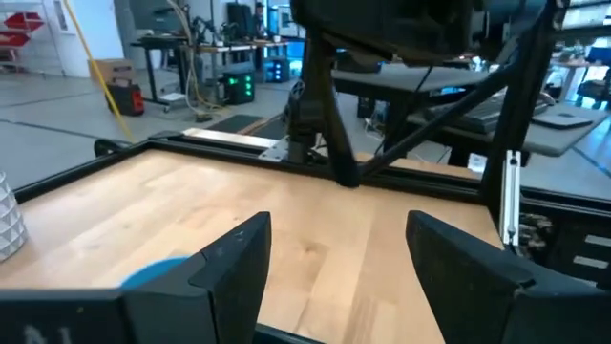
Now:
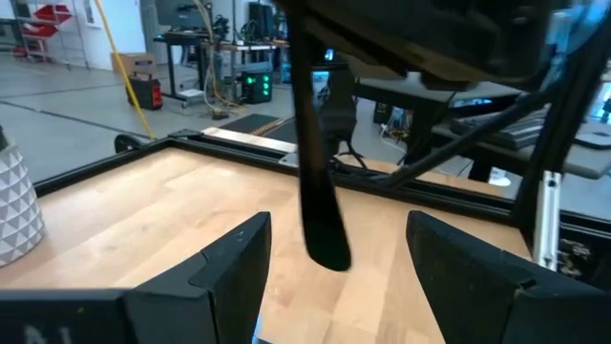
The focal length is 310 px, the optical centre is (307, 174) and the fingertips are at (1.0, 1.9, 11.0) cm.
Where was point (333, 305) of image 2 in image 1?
[311, 284]
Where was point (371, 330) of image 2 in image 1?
[346, 304]
